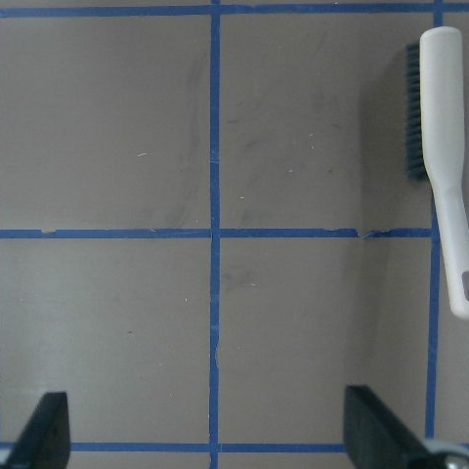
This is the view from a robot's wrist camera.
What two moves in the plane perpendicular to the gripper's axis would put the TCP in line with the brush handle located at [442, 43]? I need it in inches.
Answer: Right: 9.6 in / up: 8.3 in
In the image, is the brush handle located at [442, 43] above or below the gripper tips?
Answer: Above
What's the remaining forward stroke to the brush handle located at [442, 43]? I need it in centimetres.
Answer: ~29.2 cm
